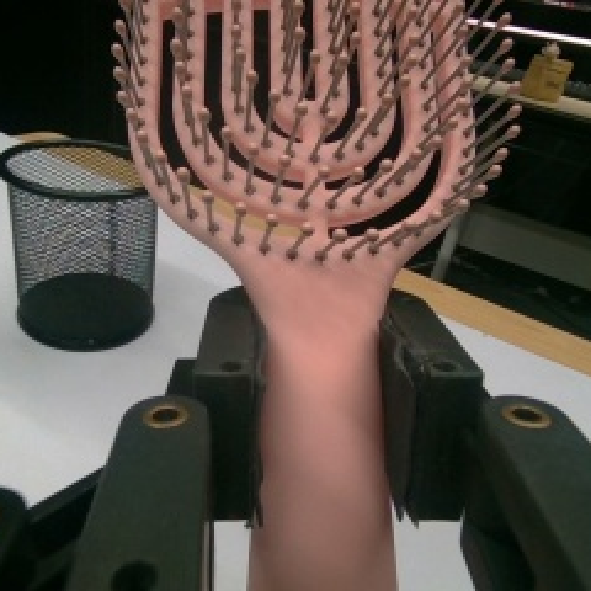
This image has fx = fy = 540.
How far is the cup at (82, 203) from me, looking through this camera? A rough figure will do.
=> About 10 inches
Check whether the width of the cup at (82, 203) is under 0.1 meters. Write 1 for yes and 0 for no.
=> 1
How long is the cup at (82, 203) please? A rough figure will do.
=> About 5 inches
